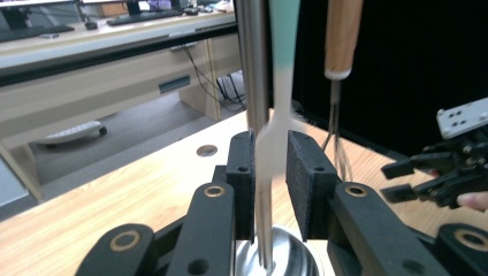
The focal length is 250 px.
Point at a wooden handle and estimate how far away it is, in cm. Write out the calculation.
Pixel: (337, 38)
Edge pixels: (326, 38), (355, 40)
Span in pixels = sqrt((355 - 326)^2 + (40 - 38)^2) = 29 px
Physical span: about 1.6 cm
Depth = focal length * physical span / span in pixels = 250 * 1.6 / 29 = 13.8 cm
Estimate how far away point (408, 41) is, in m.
0.949
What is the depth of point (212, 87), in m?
1.686
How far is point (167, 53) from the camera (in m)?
1.420
